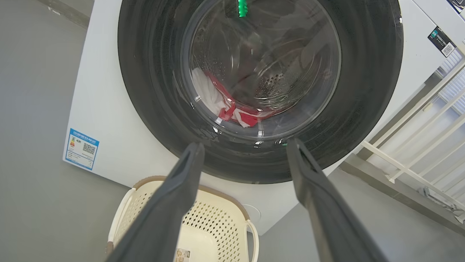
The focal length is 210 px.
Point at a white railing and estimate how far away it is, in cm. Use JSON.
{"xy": [463, 174], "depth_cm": 123.6}
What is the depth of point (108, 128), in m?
0.426
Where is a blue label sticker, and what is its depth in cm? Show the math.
Position in the image: (82, 145)
Endpoints: (67, 144), (95, 155)
Apparent size = √((95 − 67)² + (155 − 144)²) = 30 px
Real size ≈ 6.5 cm
Depth = focal length × real size ÷ apparent size = 210 × 6.5 ÷ 30 = 45.5 cm
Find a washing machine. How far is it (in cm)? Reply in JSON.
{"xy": [250, 53], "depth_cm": 40.3}
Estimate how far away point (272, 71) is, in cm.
42.2
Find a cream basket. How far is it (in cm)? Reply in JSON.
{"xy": [215, 223], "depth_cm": 52.5}
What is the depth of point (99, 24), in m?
0.332
